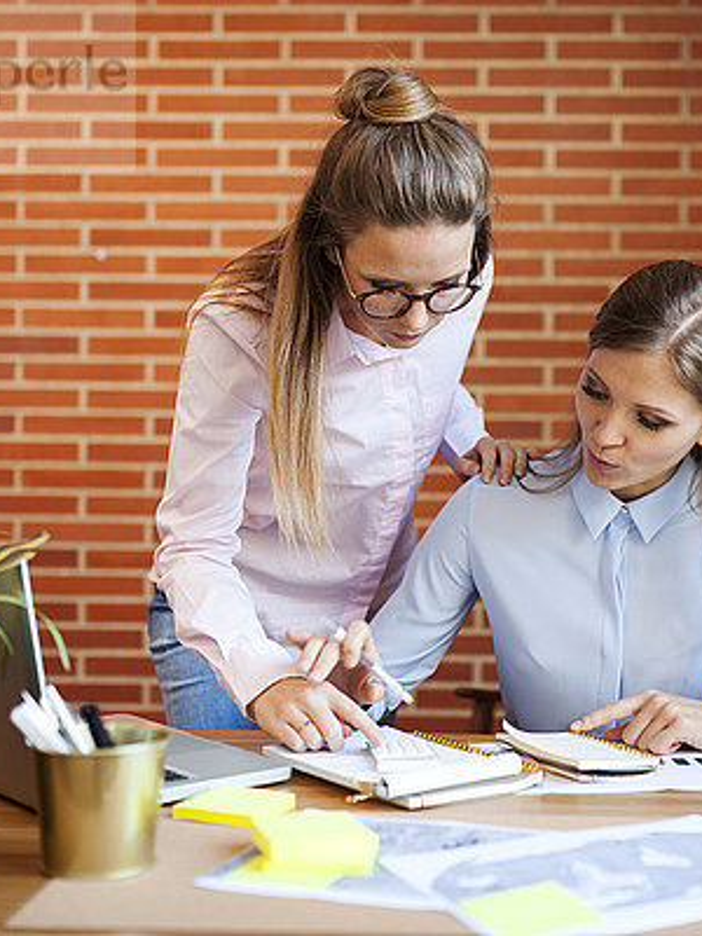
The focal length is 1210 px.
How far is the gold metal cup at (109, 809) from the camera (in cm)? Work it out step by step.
Edge pixels: (113, 719), (112, 879)
Physical size across the line of sight ≈ 13.0 cm
Size in the image = √((113 − 112)² + (879 − 719)²) = 160 px
Distance = focal length × physical size ÷ size in the image = 1210 × 13.0 ÷ 160 = 98.3 cm
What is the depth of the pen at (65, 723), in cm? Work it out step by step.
Edge pixels: (42, 690), (94, 750)
Physical size across the line of sight ≈ 6.7 cm
Size in the image = √((94 − 42)² + (750 − 690)²) = 79 px
Distance = focal length × physical size ÷ size in the image = 1210 × 6.7 ÷ 79 = 102.6 cm
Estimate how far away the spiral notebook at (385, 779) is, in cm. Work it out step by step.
Edge pixels: (266, 745), (530, 788)
Physical size across the line of sight ≈ 28.1 cm
Size in the image = √((530 − 266)² + (788 − 745)²) = 267 px
Distance = focal length × physical size ÷ size in the image = 1210 × 28.1 ÷ 267 = 127.3 cm
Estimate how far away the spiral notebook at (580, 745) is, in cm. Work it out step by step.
Edge pixels: (501, 731), (655, 770)
Physical size across the line of sight ≈ 18.2 cm
Size in the image = √((655 − 501)² + (770 − 731)²) = 159 px
Distance = focal length × physical size ÷ size in the image = 1210 × 18.2 ÷ 159 = 138.5 cm
